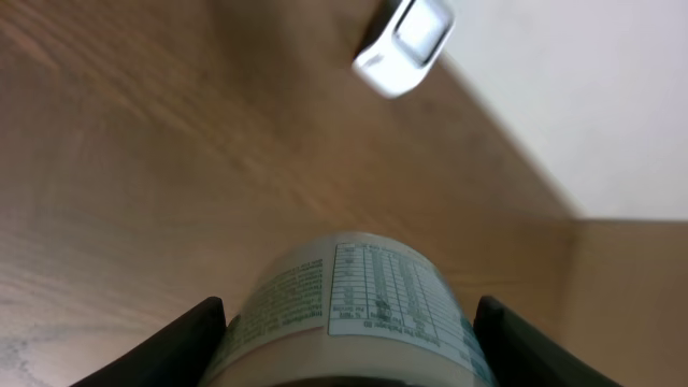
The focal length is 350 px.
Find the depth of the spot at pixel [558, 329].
86.1cm.
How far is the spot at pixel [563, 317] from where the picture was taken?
88.0cm.
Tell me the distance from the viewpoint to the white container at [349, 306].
7.0cm.
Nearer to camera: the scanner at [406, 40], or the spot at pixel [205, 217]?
The spot at pixel [205, 217].
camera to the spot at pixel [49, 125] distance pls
29.1cm.
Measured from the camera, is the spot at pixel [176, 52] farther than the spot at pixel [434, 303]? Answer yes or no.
Yes.
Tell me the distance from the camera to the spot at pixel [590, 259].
90.0cm.
